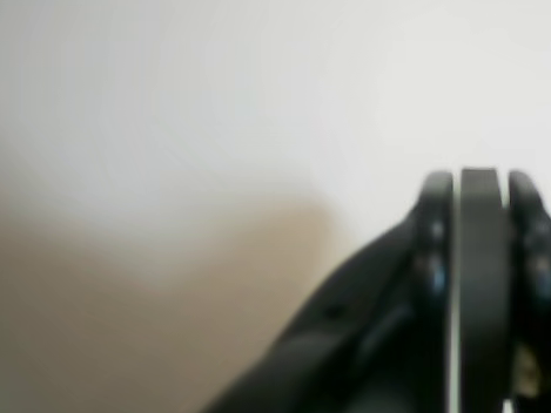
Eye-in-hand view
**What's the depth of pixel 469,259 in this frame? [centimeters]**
approx. 9.1 centimeters

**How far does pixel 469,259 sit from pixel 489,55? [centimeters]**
approx. 9.3 centimeters

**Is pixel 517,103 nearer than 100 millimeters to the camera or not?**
no

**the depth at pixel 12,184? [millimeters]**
approx. 245 millimeters

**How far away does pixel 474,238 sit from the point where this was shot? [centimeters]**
approx. 9.4 centimeters

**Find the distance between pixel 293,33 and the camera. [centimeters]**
approx. 19.8 centimeters

